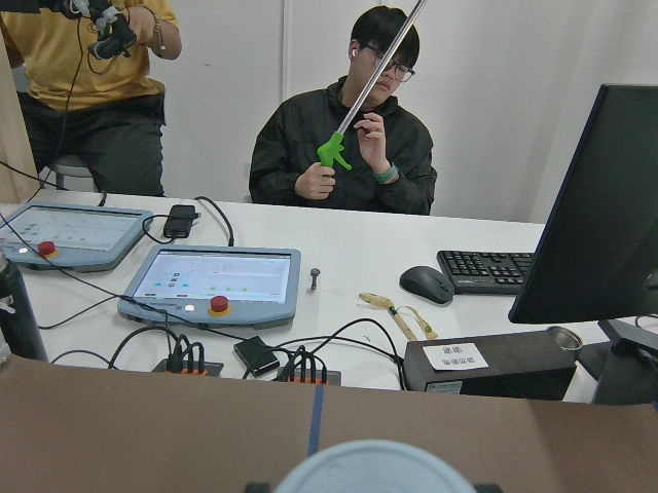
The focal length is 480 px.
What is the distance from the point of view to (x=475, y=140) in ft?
7.801

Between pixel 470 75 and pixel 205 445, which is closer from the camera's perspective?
pixel 205 445

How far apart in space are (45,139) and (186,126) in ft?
3.186

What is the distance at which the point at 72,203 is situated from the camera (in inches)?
44.52

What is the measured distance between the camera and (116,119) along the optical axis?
1.429 m

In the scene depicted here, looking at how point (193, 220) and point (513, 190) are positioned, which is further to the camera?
point (513, 190)

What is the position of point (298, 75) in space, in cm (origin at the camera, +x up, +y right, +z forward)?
(79.7, -14.8, 223.2)

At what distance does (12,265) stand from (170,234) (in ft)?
1.446

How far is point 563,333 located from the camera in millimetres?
751

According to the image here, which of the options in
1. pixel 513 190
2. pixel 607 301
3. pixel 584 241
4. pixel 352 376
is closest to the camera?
pixel 584 241

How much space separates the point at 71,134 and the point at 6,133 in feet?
1.148

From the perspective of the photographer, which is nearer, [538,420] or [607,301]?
[538,420]

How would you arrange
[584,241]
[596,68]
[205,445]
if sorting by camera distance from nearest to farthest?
[205,445]
[584,241]
[596,68]

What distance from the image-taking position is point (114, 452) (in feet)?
1.547

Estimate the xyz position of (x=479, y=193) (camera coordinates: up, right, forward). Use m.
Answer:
(0.273, 0.792, 2.522)

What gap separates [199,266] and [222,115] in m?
1.618

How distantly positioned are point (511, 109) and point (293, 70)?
106.1cm

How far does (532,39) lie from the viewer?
7.003ft

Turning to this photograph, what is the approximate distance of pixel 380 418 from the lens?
20.75 inches

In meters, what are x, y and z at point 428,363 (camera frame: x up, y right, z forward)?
(-0.163, 0.135, 0.657)

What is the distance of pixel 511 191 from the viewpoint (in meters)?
2.504

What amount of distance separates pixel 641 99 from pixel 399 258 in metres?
0.598

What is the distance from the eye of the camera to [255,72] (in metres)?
2.233
